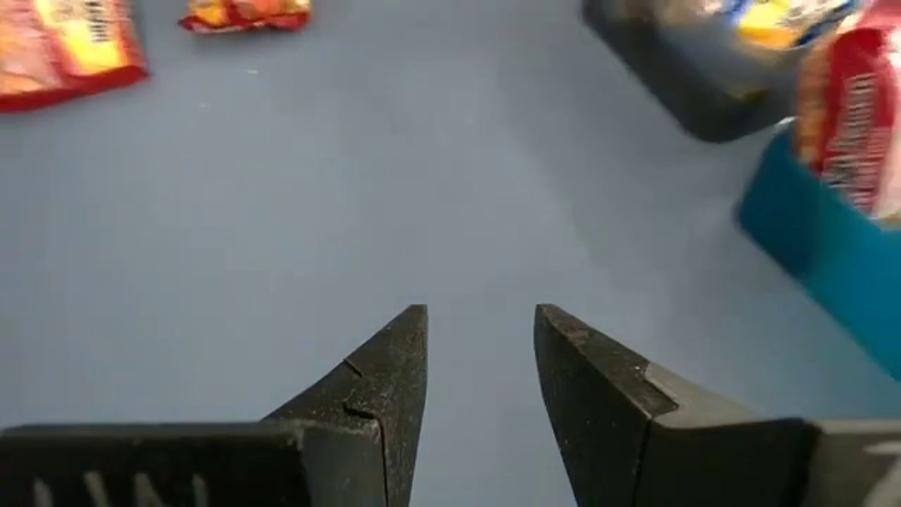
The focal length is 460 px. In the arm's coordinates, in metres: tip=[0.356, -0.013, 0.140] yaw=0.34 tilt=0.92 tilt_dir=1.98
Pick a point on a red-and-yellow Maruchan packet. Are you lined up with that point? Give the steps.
Red-and-yellow Maruchan packet: pixel (71, 54)
Spot straight below the gripper: (497, 438)
Error right in the image ≈ -0.309 m
Error up in the image ≈ 0.268 m
Image right, in the arm's axes = (cos(yaw), sin(yaw)) = (cos(0.34), sin(0.34)) = (0.943, 0.333)
Image up, in the arm's axes = (-sin(yaw), cos(yaw)) = (-0.333, 0.943)
Move = error right × image right + error up × image up = -0.309 × (0.943, 0.333) + 0.268 × (-0.333, 0.943) = (-0.381, 0.150) m
Goal = tip + move = (0.356, -0.013) + (-0.381, 0.150) = (-0.025, 0.137) m
Distance to move = √((-0.381)² + 0.150²) = 0.409 m
Lined up (within 0.02 m)? 0.409 ≥ 0.02, so no
